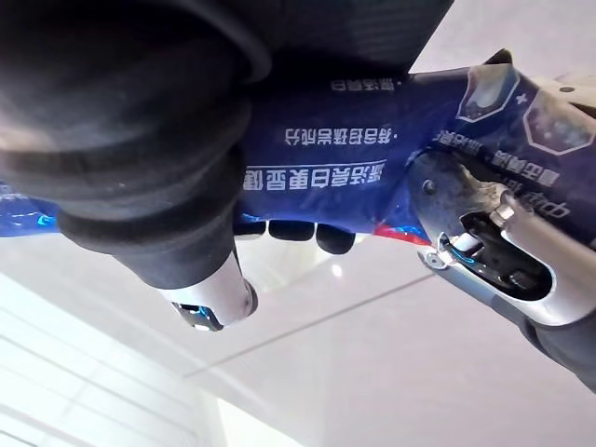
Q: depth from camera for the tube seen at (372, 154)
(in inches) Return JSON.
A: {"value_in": 3.7}
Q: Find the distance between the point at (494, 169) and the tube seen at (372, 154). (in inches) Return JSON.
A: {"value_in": 1.6}
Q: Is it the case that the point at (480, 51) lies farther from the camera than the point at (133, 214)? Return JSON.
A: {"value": true}
